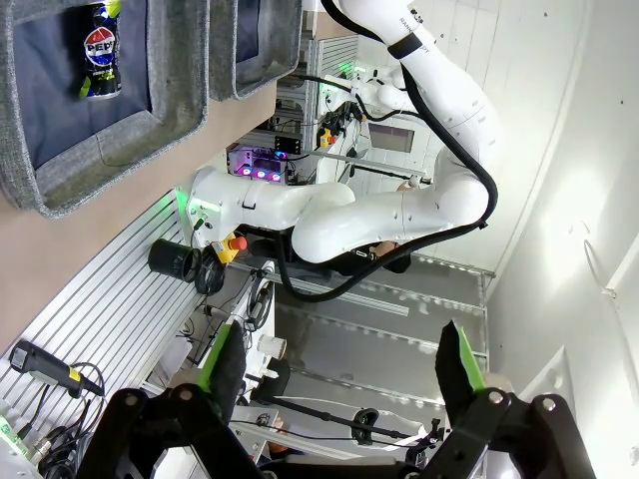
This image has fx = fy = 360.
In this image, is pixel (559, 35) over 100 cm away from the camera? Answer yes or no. Yes
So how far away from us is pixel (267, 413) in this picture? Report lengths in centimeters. 108
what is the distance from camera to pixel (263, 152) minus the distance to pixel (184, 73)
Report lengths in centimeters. 187
